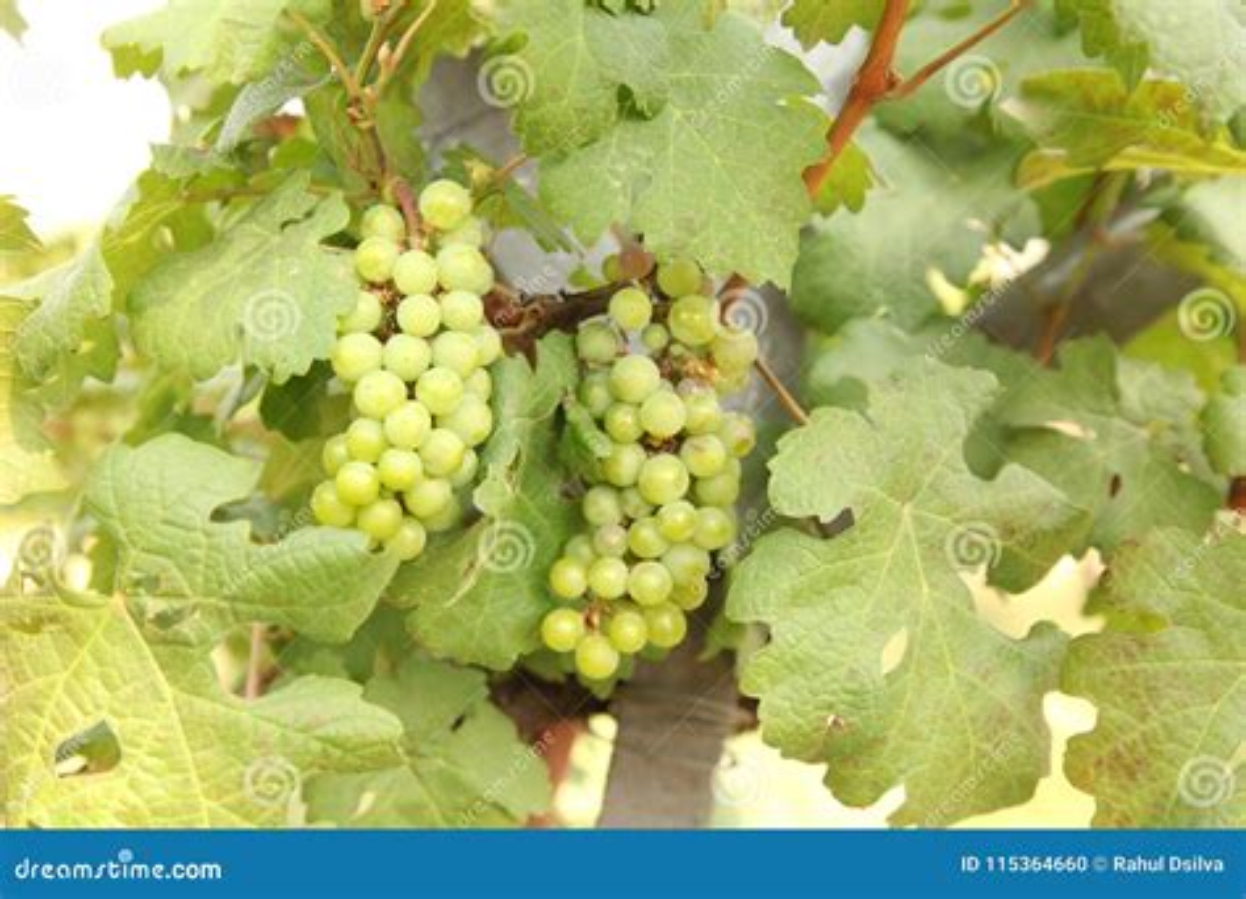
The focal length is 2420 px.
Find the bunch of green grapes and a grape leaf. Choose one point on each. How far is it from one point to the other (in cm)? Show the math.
Bunch of green grapes: at (653, 471), depth ≈ 79.5 cm
Grape leaf: at (902, 600), depth ≈ 80.2 cm
Gap in the image plane ≈ 9.3 cm
Depth gap = 80.2 - 79.5 = 0.7 cm
Total distance = sqrt(gap in the image plane^2 + depth gap^2) = sqrt(9.3^2 + 0.7^2) = 9.3 cm
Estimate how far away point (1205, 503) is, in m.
0.906
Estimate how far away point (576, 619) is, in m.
0.800
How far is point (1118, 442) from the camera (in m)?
0.929
